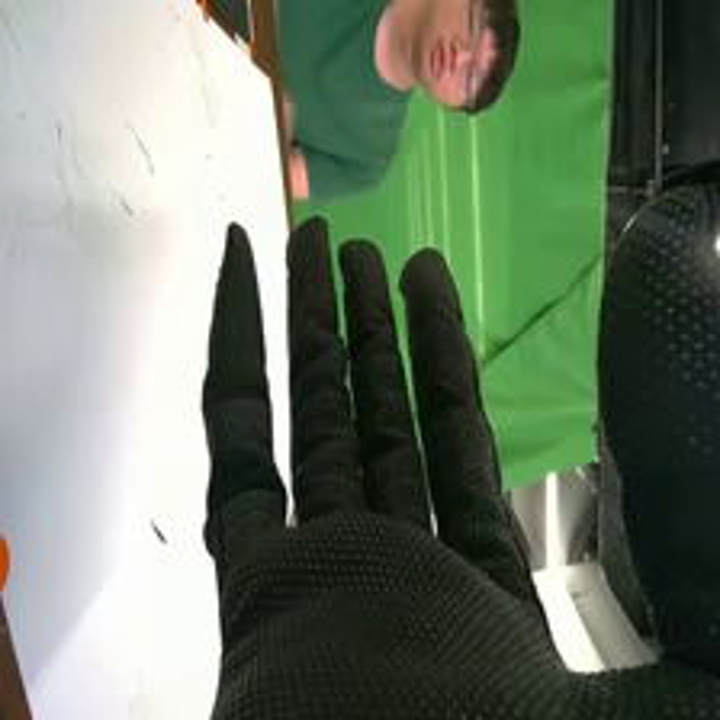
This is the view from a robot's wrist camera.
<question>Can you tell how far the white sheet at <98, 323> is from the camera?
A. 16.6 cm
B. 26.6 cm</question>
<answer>A. 16.6 cm</answer>
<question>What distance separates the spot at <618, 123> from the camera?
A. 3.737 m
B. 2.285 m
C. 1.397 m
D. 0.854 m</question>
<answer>B. 2.285 m</answer>
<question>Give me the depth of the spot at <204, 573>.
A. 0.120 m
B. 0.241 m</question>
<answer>B. 0.241 m</answer>
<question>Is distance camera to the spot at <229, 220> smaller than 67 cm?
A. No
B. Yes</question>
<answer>B. Yes</answer>
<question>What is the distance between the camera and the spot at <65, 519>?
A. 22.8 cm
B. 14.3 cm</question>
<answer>B. 14.3 cm</answer>
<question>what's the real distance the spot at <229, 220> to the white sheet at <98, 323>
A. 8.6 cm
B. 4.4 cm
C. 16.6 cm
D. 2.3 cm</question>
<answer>C. 16.6 cm</answer>
